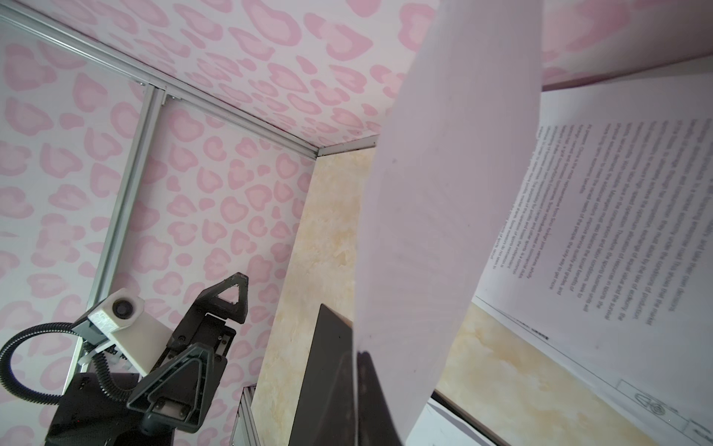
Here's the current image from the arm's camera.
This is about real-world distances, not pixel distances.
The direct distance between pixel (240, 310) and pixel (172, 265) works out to 45.7 cm.
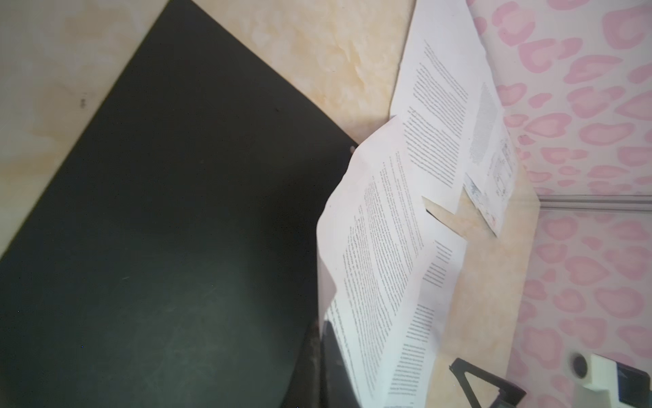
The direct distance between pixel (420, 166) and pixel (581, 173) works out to 56.1 cm.
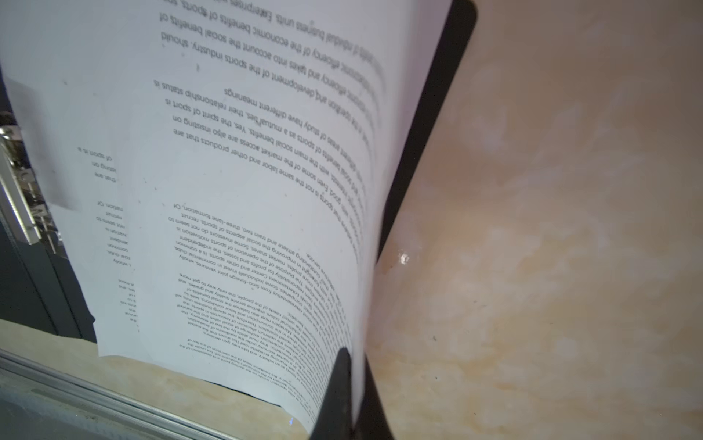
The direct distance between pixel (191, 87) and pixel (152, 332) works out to 20.1 cm.
